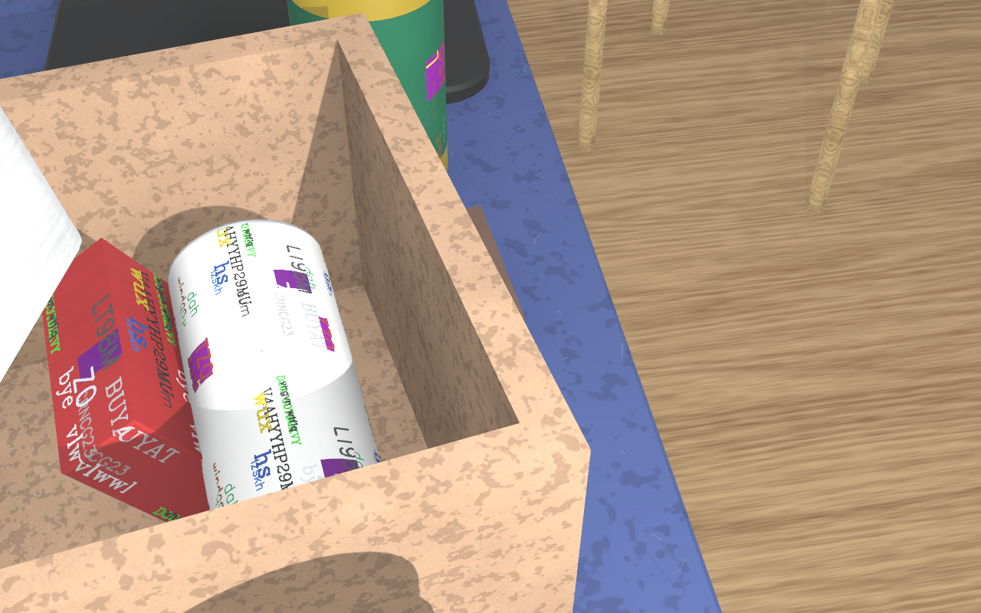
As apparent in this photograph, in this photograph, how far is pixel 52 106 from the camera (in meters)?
0.37

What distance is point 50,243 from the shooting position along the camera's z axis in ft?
1.00

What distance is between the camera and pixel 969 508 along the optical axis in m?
1.39

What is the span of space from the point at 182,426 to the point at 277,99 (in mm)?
120

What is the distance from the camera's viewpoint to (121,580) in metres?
0.24

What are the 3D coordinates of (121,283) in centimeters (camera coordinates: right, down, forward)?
(-11.9, -0.7, 36.8)

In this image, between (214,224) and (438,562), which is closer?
(438,562)

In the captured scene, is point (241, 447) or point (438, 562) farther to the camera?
point (241, 447)

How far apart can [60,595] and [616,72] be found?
188.4cm

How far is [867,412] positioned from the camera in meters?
1.50

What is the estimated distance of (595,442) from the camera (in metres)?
0.42

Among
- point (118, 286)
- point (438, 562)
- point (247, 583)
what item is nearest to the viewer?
point (247, 583)

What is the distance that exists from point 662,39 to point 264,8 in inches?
64.42

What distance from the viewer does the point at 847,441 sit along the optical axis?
4.803 feet

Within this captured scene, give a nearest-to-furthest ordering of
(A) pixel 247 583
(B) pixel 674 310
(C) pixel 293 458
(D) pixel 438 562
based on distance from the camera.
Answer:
1. (A) pixel 247 583
2. (D) pixel 438 562
3. (C) pixel 293 458
4. (B) pixel 674 310

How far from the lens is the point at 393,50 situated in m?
0.45

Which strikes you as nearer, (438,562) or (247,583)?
(247,583)

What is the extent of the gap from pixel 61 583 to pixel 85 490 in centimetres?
16.5

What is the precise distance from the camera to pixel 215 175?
40.7 cm

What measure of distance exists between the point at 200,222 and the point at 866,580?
3.645 feet

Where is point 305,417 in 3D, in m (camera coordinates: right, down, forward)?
(-0.054, 0.032, 0.333)

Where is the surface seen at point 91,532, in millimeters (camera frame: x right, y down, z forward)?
(-135, 77, 386)

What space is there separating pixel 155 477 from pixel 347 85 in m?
0.14
